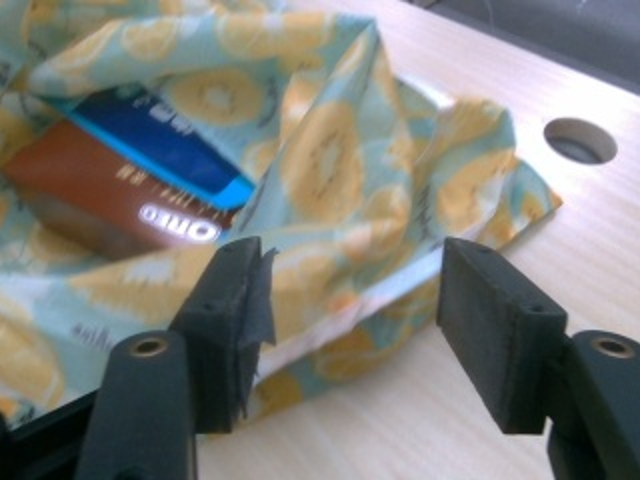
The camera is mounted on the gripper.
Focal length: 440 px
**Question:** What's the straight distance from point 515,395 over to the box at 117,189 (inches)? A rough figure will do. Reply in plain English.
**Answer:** In the real scene, point 515,395 and the box at 117,189 are separated by 8 inches, point to point.

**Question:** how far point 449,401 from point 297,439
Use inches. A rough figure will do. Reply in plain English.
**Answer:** The Euclidean distance from point 449,401 to point 297,439 measures 3 inches.

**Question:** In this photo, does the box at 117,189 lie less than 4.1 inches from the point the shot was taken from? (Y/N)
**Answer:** N

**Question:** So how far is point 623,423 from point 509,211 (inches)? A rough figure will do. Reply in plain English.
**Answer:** The 3D distance between point 623,423 and point 509,211 comes to 8 inches.

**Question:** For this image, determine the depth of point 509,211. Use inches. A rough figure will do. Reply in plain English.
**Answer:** Seen from the camera, point 509,211 lies at a depth of 10 inches.

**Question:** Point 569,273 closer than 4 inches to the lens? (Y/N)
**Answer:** N

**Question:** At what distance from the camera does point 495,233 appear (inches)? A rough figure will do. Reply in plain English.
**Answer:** Point 495,233 has a depth from the camera of 9 inches.

